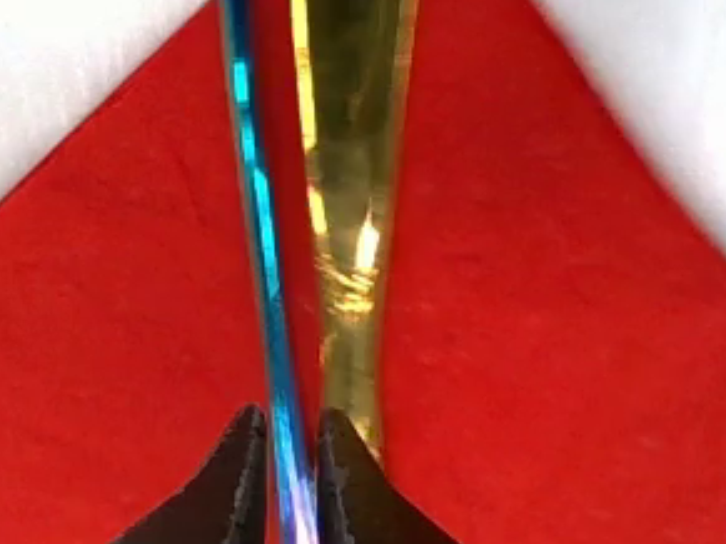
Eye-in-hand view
(1) Quick check: how far is the golden fork at x=355, y=83 from pixel x=652, y=455?
Solution: 4.0 inches
(2) How far would I have to move to get from pixel x=220, y=313 to pixel x=682, y=245 in a straight line?
Solution: 3.5 inches
(3) Compute the norm of the vector from pixel x=28, y=168 to pixel x=644, y=280.
Solution: 4.7 inches
(4) Distance of pixel x=170, y=525 from the lens?
Solution: 3.7 inches
(5) Pixel x=689, y=126 from pixel x=170, y=525, distance?
Solution: 4.5 inches
(6) Which one is farther, camera-wise: the golden fork at x=355, y=83 or pixel x=652, y=455?
Solution: pixel x=652, y=455
(7) Checking: how far is pixel x=644, y=280 from my camera right now?
Solution: 7.2 inches
(8) What's the distance from my viewpoint to pixel x=220, y=313?
Solution: 7.8 inches
